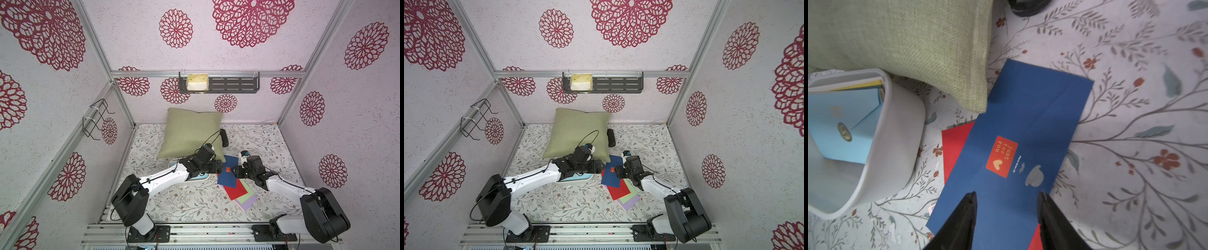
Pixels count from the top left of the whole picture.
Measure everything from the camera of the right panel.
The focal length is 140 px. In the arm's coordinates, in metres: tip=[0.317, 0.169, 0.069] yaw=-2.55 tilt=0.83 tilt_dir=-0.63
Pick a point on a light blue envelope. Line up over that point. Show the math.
Light blue envelope: at (844, 108)
Going straight down, the gripper lands at: (1025, 190)
Offset right in the picture ~ -0.227 m
Offset up in the picture ~ 0.090 m
Picture right, in the arm's axes = (cos(yaw), sin(yaw)) = (cos(-2.55), sin(-2.55)) = (-0.830, -0.558)
Picture up, in the arm's axes = (-sin(yaw), cos(yaw)) = (0.558, -0.830)
Move = offset right * picture right + offset up * picture up = -0.227 * (-0.830, -0.558) + 0.090 * (0.558, -0.830) = (0.239, 0.052) m
Goal = tip + move = (0.317, 0.169) + (0.239, 0.052) = (0.556, 0.221) m
Length of the move = sqrt(0.239**2 + 0.052**2) = 0.245 m
Lined up already (within 0.02 m)? 0.245 >= 0.02, so no
